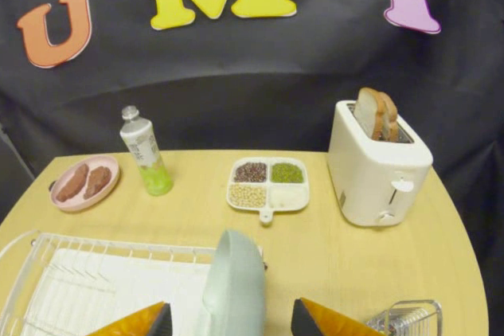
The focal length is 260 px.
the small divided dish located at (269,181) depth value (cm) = 51.1
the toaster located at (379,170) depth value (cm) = 31.8
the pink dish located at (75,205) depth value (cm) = 49.3
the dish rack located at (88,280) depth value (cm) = 37.2
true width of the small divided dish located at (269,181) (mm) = 163
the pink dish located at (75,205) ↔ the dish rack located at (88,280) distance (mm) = 219
